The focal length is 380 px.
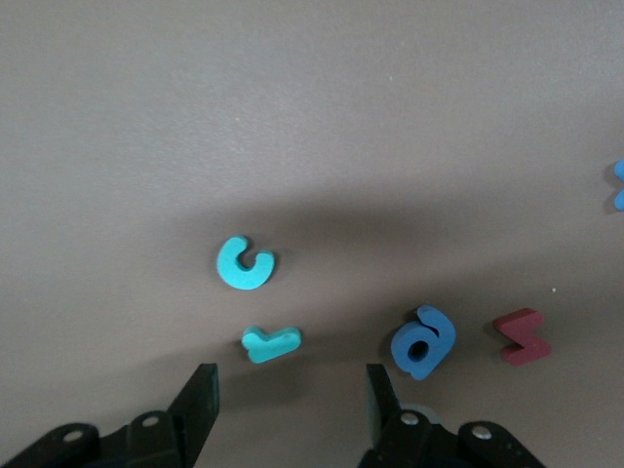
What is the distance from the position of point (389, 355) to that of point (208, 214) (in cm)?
11.3

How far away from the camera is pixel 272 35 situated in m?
0.164

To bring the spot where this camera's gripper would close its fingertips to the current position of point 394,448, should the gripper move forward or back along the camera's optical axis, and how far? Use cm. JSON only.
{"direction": "back", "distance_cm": 7.0}

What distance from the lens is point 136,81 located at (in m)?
0.164

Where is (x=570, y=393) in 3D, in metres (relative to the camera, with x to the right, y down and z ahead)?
(0.135, 0.082, 0.198)

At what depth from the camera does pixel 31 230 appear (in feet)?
0.562

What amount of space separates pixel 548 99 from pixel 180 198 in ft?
0.578

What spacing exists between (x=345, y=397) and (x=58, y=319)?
145 mm

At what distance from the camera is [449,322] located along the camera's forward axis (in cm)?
18.2

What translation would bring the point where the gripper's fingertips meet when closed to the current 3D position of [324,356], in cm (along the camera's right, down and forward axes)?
(1.5, -0.3, 2.4)

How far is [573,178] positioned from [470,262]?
6.4 cm

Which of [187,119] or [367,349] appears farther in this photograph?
[367,349]

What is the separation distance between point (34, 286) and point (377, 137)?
174 millimetres

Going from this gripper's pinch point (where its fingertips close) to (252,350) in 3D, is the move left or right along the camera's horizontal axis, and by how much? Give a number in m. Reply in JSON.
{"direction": "left", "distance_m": 0.019}

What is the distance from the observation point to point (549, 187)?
181mm

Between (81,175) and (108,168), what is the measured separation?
0.042 ft

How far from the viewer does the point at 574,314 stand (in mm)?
191

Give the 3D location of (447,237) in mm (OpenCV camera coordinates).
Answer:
(64, 0, 182)

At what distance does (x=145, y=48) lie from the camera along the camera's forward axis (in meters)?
0.162

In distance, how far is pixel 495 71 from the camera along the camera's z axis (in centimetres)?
17.1

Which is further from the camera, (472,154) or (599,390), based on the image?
(599,390)

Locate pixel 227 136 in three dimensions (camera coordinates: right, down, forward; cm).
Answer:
(-3.9, -4.6, 17.0)

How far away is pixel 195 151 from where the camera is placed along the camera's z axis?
17.0 cm

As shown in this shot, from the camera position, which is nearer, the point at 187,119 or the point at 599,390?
the point at 187,119

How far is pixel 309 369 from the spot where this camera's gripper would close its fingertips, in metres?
0.026
